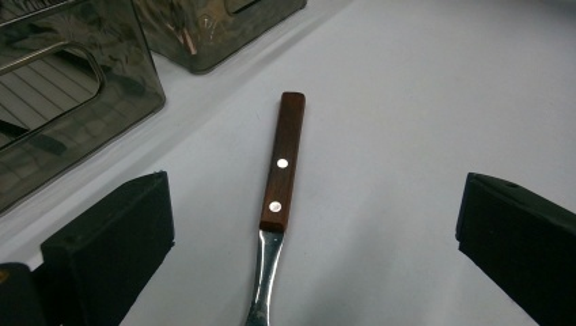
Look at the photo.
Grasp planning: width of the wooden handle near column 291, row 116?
13 mm.
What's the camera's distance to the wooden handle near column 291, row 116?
184 mm.
